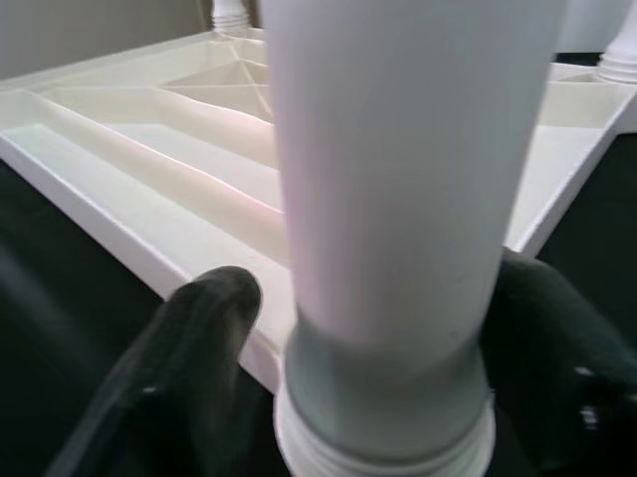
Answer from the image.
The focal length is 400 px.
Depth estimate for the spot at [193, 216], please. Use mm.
203 mm
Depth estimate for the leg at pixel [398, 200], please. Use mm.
55 mm
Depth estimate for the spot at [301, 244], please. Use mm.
65 mm
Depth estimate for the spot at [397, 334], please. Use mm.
63 mm
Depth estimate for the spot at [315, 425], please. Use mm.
76 mm
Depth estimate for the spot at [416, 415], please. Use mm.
70 mm
